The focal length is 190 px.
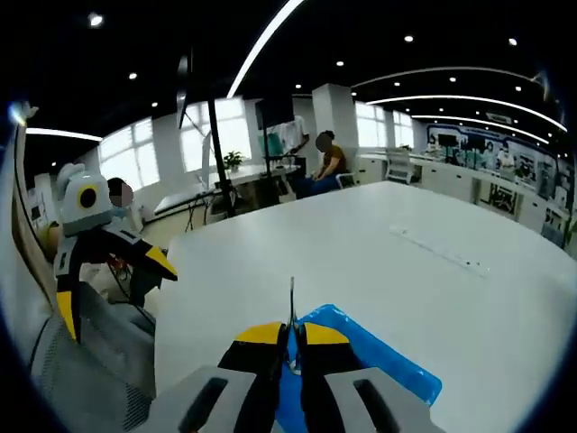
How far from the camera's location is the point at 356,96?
152.53 inches

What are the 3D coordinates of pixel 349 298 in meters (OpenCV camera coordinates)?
(0.092, 0.108, 0.279)

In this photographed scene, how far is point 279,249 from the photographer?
0.45m

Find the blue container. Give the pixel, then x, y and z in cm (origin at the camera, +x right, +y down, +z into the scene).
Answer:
(388, 363), at (9.5, 13.0, 13.5)

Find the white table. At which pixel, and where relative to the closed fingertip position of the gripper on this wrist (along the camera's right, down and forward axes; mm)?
[379,234], offset (220, -50, 325)

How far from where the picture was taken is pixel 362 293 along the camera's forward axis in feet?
0.93

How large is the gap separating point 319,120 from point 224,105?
209.3cm

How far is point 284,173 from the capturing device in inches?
82.81

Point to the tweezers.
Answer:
(291, 302)

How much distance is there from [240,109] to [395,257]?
4307mm

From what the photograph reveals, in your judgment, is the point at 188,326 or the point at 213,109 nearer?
the point at 188,326

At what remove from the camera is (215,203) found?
2071 mm

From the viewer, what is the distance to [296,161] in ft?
7.73

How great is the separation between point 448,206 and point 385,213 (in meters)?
0.34

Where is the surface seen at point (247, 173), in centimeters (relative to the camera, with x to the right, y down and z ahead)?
(-51.8, -67.1, 214.9)

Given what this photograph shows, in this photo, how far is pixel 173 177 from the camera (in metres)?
3.32

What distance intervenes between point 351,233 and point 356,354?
344 mm

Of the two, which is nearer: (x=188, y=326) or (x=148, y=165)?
(x=188, y=326)

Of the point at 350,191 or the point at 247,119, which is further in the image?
the point at 247,119

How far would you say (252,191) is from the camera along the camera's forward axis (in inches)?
107.45
